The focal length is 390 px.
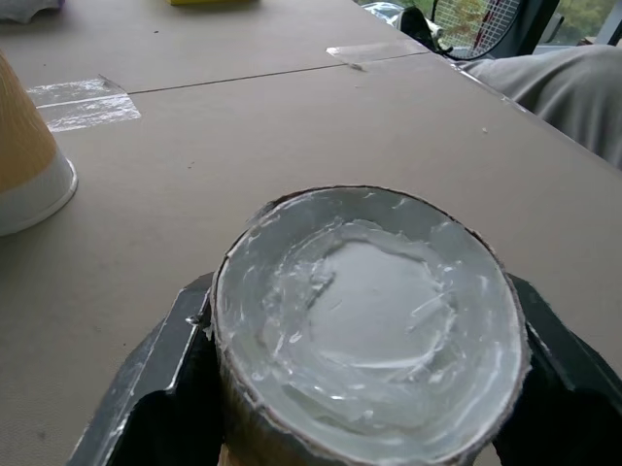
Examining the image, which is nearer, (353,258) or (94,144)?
(353,258)

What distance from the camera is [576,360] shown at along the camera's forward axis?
61 mm

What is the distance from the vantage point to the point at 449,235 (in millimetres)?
72

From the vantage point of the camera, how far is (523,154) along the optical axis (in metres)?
0.24

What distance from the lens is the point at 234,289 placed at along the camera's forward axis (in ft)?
0.21

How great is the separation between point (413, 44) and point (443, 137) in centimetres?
15.8

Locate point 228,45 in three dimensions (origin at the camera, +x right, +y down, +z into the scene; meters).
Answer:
(-0.064, -0.154, 0.312)

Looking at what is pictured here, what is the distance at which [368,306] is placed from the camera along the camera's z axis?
0.07 metres

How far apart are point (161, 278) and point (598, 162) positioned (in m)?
0.27

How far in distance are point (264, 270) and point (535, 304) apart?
50 millimetres

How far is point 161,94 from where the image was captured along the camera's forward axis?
25.0 cm

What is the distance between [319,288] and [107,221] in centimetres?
13.9

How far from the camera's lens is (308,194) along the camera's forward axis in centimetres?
7.5

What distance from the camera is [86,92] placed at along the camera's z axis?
243 mm

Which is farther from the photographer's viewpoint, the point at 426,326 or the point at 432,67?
the point at 432,67

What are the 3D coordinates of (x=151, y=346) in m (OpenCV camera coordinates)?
(-0.026, 0.019, 0.065)

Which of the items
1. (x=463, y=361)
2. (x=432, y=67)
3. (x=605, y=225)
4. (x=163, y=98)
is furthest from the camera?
(x=432, y=67)

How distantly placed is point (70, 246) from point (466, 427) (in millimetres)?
164

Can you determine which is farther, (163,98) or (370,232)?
(163,98)

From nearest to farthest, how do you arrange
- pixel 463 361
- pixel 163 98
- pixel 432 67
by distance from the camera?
pixel 463 361
pixel 163 98
pixel 432 67

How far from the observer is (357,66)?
0.31m

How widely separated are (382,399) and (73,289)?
0.442ft

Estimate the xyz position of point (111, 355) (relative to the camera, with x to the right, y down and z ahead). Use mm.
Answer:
(-67, 42, 130)
